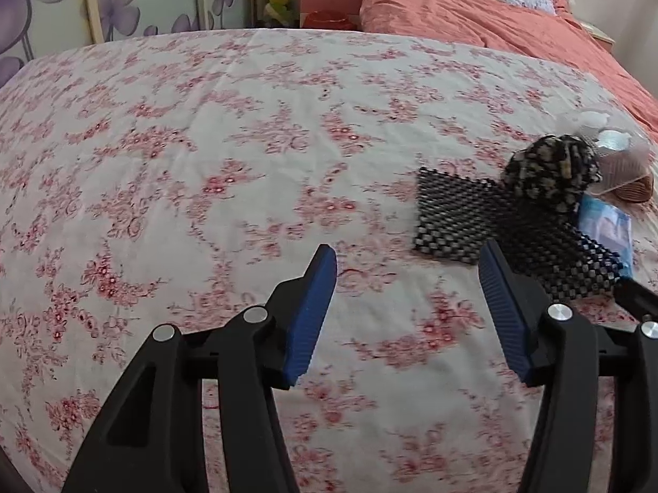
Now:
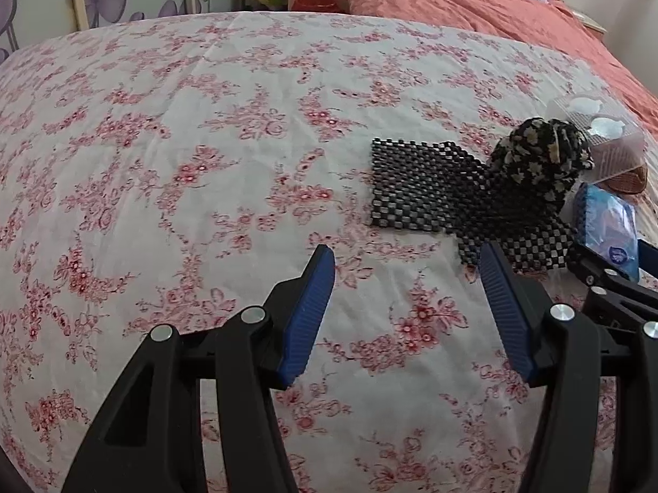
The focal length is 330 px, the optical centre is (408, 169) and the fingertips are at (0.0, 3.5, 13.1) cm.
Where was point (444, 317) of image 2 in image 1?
[463, 318]
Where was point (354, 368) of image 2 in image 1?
[380, 365]
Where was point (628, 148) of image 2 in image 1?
[635, 159]
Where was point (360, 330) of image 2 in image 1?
[384, 330]
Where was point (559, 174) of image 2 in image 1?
[570, 188]
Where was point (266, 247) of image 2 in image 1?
[295, 254]
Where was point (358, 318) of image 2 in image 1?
[382, 319]
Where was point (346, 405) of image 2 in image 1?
[372, 400]
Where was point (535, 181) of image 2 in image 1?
[548, 195]
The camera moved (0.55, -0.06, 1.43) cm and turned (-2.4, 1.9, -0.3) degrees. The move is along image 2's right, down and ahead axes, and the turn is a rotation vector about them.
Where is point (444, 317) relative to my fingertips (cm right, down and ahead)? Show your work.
In image 1: (463, 318)
Lens distortion: too large to triangulate
Estimated depth ≈ 15.6 cm
Right of the camera ≈ 1.9 cm
Down from the camera ≈ 7.6 cm
From the fingertips = (right, down, depth) - fingertips = (1.9, 7.6, 15.6) - (0.0, 3.5, 13.1) = (1.9, 4.1, 2.5) cm
Is that point where the fingertips would close? no
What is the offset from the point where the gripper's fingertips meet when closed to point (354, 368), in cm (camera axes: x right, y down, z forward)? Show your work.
In image 1: (380, 365)
Lens distortion: significant, but it mostly cancels in the depth
With the camera's turn undone = (380, 365) rotated by (2.4, -1.9, 0.3) degrees = (369, 347)
Shift in y = 347 - 368 = -21 px
Pixels from centre = 347 - 169 = 178 px
Depth = (focal length × move down - pixels from centre × move ahead) / shift = (330 × (-0.06) - 178 × 1.43) / (-21) = (-19.8 - 254.54) / (-21) = -274.34 / (-21) = 13.1 cm
Right of the camera ≈ -2.5 cm
Down from the camera ≈ 9.2 cm
From the fingertips = (right, down, depth) - fingertips = (-2.5, 9.2, 13.1) - (0.0, 3.5, 13.1) = (-2.5, 5.7, 0.0) cm
Is that point where the fingertips would close? no
